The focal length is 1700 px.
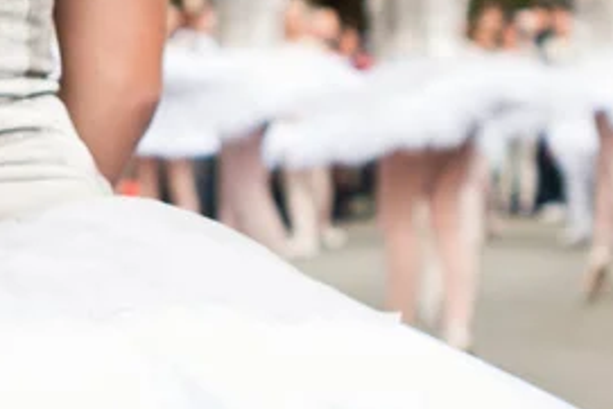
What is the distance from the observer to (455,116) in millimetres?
7075

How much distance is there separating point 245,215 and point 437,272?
2.25 m

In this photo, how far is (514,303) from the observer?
1002cm

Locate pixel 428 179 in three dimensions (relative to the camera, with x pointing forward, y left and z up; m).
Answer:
(7.53, -0.53, 0.11)

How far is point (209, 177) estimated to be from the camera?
50.1ft

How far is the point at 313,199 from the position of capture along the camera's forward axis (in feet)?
45.4

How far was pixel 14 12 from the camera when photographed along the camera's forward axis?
4.69ft

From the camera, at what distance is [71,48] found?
1.60 metres

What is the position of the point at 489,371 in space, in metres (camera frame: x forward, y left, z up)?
(1.38, -0.15, -0.13)

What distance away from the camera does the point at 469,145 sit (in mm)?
7412

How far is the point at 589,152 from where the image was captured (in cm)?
1347

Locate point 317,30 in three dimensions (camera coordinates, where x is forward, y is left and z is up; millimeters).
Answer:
(15815, -100, 1610)

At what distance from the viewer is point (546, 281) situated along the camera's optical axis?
11.4 meters
